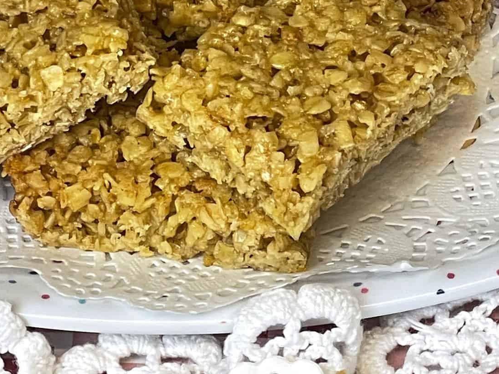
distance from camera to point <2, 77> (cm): 37.3
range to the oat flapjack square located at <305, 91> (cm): 37.2
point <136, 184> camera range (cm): 37.6
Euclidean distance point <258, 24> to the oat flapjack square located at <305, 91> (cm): 2.1
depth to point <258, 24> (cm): 38.2
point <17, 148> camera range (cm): 37.9
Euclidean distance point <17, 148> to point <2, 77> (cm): 1.8
